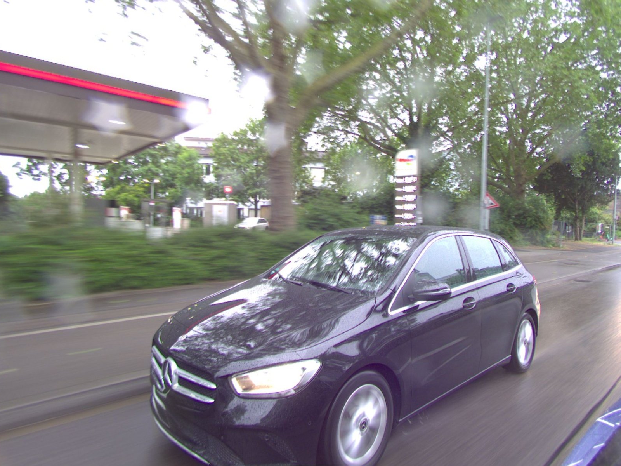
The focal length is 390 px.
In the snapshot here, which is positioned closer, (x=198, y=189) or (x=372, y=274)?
(x=372, y=274)

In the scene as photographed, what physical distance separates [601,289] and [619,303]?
2363 mm

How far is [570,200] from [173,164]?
43.3 m

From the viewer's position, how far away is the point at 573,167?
38.0m

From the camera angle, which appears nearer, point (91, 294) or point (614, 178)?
point (91, 294)

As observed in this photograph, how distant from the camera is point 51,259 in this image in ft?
20.5

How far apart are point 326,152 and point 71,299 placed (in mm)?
27233

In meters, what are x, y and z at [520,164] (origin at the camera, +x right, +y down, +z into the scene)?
(17.42, -5.47, 32.45)

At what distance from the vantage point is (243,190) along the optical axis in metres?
44.1

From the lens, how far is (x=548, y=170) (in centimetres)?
3461

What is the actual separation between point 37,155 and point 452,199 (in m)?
29.8

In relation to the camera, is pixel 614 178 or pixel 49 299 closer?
pixel 49 299

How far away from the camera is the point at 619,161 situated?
118 feet

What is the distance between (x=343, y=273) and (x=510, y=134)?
3490 cm

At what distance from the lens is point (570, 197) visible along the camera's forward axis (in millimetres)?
40857

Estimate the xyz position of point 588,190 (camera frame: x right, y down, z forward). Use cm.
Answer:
(2740, -406, 3872)

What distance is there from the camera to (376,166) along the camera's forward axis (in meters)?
38.1

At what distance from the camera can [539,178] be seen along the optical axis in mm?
38977

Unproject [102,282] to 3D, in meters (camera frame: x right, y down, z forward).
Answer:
(-3.72, 0.85, 6.81)

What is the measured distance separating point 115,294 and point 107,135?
14041 millimetres

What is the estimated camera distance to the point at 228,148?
46.3 meters

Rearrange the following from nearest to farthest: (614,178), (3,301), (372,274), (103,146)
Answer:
(372,274)
(3,301)
(103,146)
(614,178)

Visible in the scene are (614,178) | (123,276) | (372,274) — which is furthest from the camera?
(614,178)
